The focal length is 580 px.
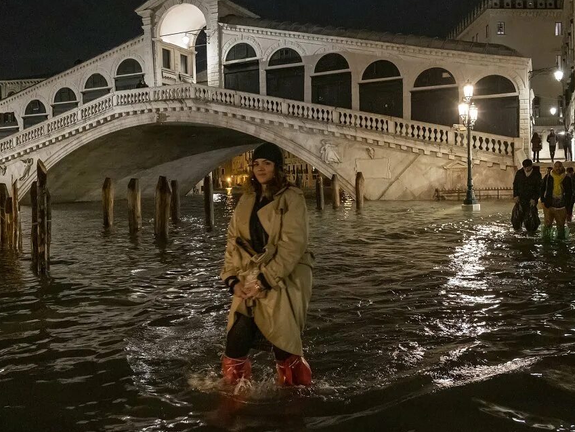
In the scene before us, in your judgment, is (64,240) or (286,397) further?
(64,240)

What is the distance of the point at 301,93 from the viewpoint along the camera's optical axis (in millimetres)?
26793

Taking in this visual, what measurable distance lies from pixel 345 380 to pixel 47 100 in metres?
33.3

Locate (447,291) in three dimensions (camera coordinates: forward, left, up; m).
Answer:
(6.33, -1.75, -0.83)

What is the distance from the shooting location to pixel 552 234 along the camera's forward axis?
10.0m

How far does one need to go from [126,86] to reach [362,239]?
22768mm

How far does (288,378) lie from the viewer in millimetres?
3495

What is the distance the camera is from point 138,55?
29904 mm

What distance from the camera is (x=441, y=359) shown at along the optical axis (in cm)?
408

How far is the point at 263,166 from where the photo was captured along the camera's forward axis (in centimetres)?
322

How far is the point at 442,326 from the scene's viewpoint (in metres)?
4.95

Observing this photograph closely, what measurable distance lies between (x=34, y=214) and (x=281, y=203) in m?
6.80

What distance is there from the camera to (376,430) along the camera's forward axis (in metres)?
3.03

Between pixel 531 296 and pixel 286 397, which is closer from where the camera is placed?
pixel 286 397

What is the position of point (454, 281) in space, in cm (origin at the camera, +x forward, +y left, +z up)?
(691, -201, -78)

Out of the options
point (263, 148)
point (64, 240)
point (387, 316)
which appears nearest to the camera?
point (263, 148)

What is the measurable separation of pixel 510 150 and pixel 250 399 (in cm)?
1951

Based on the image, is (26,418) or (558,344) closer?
(26,418)

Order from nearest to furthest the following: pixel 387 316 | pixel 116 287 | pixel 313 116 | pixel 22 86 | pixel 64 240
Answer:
pixel 387 316
pixel 116 287
pixel 64 240
pixel 313 116
pixel 22 86

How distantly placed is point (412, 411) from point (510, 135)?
71.0 ft

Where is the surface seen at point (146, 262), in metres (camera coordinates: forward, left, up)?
(9.43, 2.24, -0.73)

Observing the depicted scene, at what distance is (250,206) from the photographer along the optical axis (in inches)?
131

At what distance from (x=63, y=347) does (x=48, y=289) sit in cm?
280
